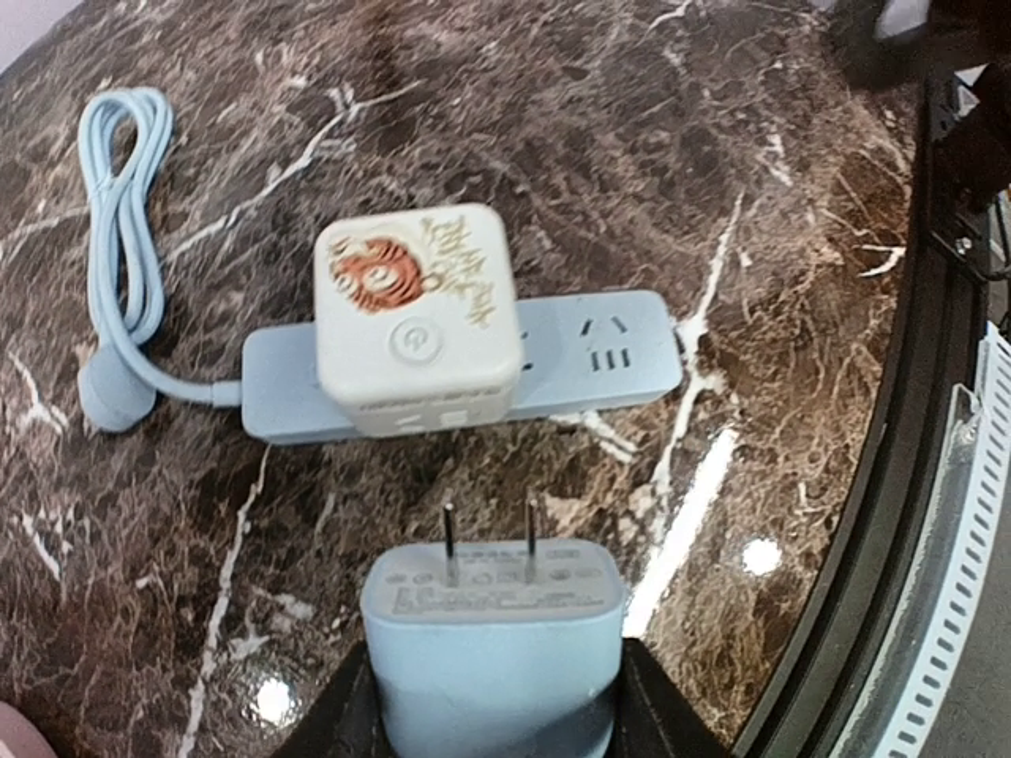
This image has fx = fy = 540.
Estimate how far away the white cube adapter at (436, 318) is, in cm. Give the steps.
Real span ≈ 5.5 cm
Endpoints: (317, 333), (516, 309)
Span in the image = √((516 - 317)² + (333 - 309)²) = 200 px
Depth = focal length · real span / span in the image = 540 · 5.5 / 200 = 14.8 cm
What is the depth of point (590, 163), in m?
0.271
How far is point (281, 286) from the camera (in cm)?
23.8
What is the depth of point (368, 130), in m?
0.270
